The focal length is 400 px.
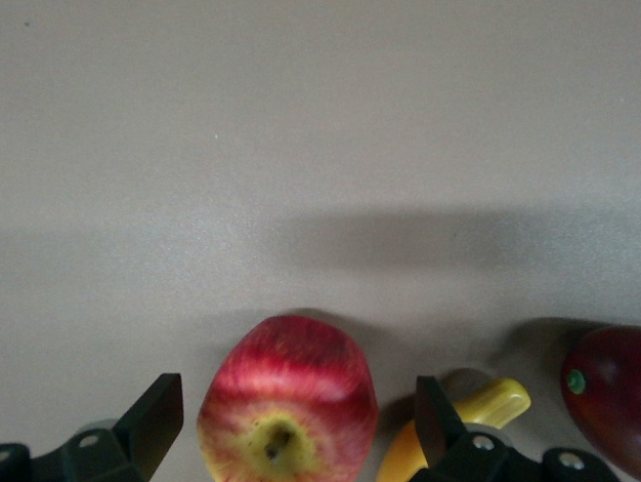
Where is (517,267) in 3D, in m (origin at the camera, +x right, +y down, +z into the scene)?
(0.096, 0.013, 0.191)

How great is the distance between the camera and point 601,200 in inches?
7.45

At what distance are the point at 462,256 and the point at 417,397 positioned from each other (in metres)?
0.077

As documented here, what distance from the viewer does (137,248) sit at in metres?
0.206

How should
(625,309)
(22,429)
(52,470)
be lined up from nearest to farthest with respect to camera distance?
(52,470)
(625,309)
(22,429)

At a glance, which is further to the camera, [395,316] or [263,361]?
[395,316]

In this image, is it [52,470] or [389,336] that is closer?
[52,470]

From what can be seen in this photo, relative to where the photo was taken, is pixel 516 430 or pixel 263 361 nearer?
pixel 263 361

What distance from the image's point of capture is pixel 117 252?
0.206 meters

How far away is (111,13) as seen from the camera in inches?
8.18

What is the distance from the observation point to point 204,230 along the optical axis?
20.3cm

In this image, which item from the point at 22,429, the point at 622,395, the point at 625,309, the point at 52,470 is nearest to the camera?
the point at 52,470

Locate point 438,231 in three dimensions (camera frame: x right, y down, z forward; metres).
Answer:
(0.058, -0.005, 0.195)

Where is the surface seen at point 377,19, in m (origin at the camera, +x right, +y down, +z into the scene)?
(0.028, -0.110, 0.198)

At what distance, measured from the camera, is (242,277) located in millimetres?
202

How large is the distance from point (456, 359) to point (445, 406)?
0.245ft

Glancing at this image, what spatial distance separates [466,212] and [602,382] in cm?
8.9

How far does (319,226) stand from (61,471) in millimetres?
136

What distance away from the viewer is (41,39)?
0.210 metres

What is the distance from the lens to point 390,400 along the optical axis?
0.644 ft

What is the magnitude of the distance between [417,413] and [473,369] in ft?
0.198

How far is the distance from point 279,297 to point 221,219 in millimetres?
49

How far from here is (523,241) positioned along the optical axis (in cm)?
19.1
